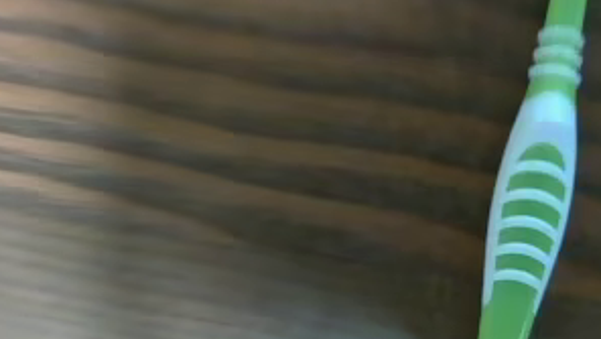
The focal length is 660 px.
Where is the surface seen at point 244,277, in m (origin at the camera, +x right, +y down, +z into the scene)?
(-0.011, 0.022, 0.136)

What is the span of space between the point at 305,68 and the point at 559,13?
5.0 centimetres

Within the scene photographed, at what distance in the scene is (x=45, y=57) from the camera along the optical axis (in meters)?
0.144

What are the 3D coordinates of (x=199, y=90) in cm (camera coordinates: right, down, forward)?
(-2.0, -1.6, 13.7)

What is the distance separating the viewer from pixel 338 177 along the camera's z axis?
0.131 m

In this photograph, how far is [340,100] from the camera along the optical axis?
0.430 feet

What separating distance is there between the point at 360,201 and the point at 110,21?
6.4 centimetres

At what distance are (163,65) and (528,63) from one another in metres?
0.073

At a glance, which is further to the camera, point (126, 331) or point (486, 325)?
point (126, 331)

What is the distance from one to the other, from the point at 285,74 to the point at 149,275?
0.164 feet

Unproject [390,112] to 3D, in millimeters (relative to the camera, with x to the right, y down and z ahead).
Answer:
(18, -11, 129)

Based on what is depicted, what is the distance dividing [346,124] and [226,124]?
0.024 m

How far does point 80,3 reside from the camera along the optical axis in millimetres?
142

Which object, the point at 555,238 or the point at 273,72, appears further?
the point at 273,72

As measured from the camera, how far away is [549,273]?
0.371ft

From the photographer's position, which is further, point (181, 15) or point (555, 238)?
point (181, 15)

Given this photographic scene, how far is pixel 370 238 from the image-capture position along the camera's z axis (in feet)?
0.427

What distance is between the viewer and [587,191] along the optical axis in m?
0.122

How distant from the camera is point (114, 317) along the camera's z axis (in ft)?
0.464

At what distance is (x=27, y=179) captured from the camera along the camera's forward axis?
0.145 meters

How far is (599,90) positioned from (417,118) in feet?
0.116
